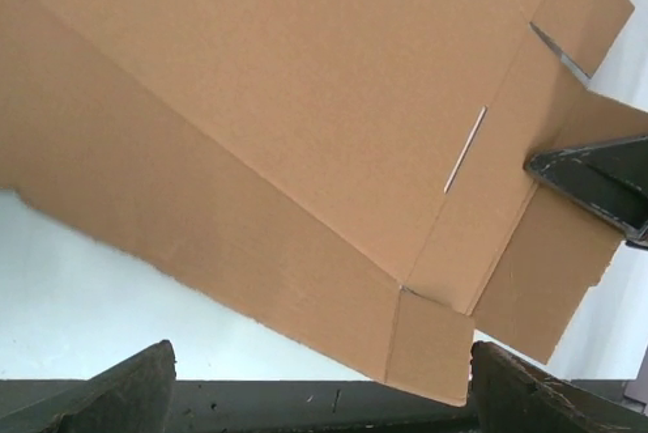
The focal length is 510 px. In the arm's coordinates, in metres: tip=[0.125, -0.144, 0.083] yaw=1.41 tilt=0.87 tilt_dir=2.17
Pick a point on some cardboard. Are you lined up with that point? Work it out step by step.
Cardboard: at (297, 124)
Where the gripper would land if lowered straight down: (196, 286)
Offset right in the picture ≈ 0.053 m
Offset up in the picture ≈ 0.060 m
Picture right, in the arm's axes = (cos(yaw), sin(yaw)) = (cos(1.41), sin(1.41)) = (0.160, 0.987)
Picture up, in the arm's axes = (-sin(yaw), cos(yaw)) = (-0.987, 0.160)
Move = offset right · picture right + offset up · picture up = 0.053 · (0.160, 0.987) + 0.060 · (-0.987, 0.160) = (-0.051, 0.062) m
Target = tip + move = (0.125, -0.144) + (-0.051, 0.062) = (0.074, -0.082) m
Length of the move = √((-0.051)² + 0.062²) = 0.080 m
Lined up (within 0.02 m)? 0.080 ≥ 0.02, so no
